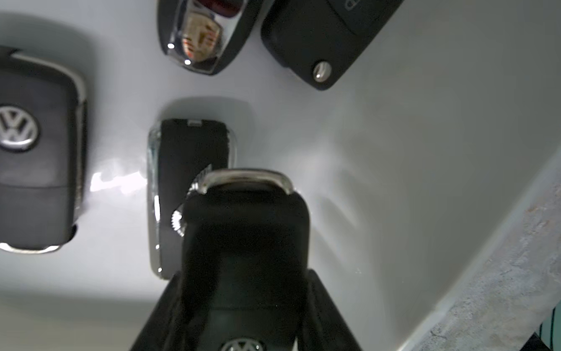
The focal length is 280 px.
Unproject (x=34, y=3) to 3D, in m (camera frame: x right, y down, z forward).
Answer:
(-0.076, -0.050, 0.075)

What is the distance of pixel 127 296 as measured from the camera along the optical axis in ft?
0.421

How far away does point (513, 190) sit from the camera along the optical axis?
0.276ft

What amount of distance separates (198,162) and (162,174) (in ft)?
0.042

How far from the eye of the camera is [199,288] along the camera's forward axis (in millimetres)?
81

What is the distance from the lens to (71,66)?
0.279ft

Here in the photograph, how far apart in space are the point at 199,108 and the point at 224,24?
0.034 meters

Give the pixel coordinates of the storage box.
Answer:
[399, 141]

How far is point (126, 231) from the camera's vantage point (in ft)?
0.380

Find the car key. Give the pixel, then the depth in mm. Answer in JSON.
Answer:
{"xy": [244, 236], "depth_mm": 81}

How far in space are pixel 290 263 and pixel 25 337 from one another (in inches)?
5.06

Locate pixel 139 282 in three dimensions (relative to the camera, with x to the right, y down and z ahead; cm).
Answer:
(-6.7, 4.7, 12.8)

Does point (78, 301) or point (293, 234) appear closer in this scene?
point (293, 234)

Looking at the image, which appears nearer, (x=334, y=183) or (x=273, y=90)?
(x=273, y=90)

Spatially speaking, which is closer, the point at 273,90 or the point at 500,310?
the point at 273,90

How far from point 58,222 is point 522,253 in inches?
12.38

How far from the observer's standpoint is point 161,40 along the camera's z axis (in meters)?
0.081

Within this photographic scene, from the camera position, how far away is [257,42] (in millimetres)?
106

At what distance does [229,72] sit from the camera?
10.6cm

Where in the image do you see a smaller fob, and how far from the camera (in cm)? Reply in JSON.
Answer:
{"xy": [181, 158], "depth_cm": 9.2}
